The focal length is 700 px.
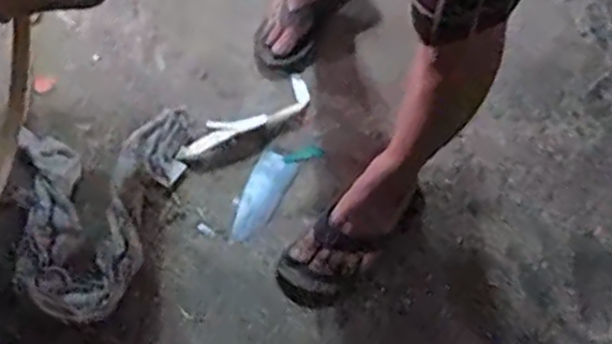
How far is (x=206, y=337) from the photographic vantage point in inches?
38.99

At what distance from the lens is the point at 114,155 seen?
1.097 m

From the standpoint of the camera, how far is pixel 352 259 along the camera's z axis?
0.993 m

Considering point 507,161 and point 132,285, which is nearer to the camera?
point 132,285

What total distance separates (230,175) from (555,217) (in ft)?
1.689

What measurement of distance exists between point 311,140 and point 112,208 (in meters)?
0.337

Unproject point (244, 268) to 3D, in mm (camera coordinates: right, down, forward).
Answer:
(-91, 144, 1037)

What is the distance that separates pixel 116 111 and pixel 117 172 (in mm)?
133

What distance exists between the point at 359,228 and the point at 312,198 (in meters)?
0.121

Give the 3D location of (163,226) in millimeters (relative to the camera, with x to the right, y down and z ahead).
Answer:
(-220, 84, 1068)

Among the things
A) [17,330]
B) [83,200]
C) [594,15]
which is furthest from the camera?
[594,15]

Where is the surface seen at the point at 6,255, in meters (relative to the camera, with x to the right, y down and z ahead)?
(-0.441, 0.123, 1.006)

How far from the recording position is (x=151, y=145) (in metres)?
1.110

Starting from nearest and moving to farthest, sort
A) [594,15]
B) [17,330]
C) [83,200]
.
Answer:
[17,330] < [83,200] < [594,15]

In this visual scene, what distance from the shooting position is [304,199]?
1.098 metres

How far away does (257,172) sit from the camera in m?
1.128

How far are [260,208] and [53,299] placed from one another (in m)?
0.337

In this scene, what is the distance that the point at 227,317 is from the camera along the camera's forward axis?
3.291 ft

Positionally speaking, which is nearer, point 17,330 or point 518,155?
point 17,330

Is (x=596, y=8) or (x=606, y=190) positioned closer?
(x=606, y=190)

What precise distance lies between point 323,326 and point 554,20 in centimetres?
70.3

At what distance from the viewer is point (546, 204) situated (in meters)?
1.125

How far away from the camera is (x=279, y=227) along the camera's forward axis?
1.074 metres
